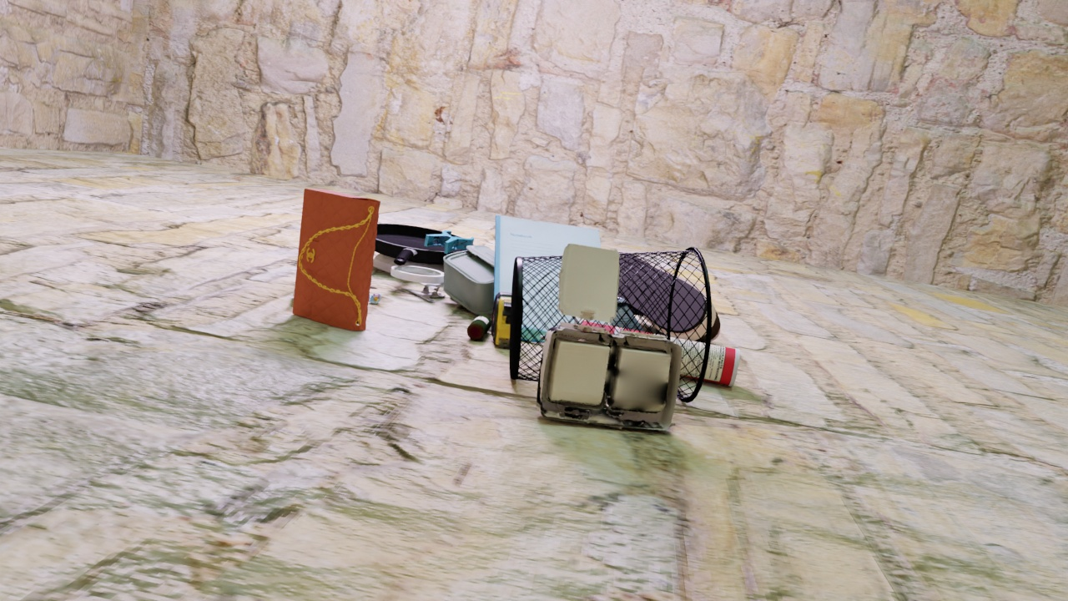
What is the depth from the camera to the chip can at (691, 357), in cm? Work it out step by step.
Opposite edges: (585, 324), (740, 357)
True span parallel to the image plane ≈ 21.5 cm
Span in pixels = √((740 - 585)² + (357 - 324)²) = 158 px
Focal length ≈ 770 px
Distance from the camera = focal length × true span / span in pixels = 770 × 21.5 / 158 = 104.8 cm
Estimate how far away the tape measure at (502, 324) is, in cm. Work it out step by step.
Opposite edges: (503, 294), (500, 348)
True span parallel to the image plane ≈ 7.5 cm
Span in pixels = √((503 - 500)² + (348 - 294)²) = 54 px
Distance from the camera = focal length × true span / span in pixels = 770 × 7.5 / 54 = 106.9 cm
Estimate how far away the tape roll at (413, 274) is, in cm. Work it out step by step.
Opposite edges: (390, 268), (443, 279)
True span parallel to the image plane ≈ 9.3 cm
Span in pixels = √((443 - 390)² + (279 - 268)²) = 54 px
Distance from the camera = focal length × true span / span in pixels = 770 × 9.3 / 54 = 132.6 cm
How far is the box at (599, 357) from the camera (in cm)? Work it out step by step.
Opposite edges: (609, 249), (609, 426)
True span parallel to the image plane ≈ 18.4 cm
Span in pixels = 426 - 249 = 177 px
Distance from the camera = focal length × true span / span in pixels = 770 × 18.4 / 177 = 80.0 cm
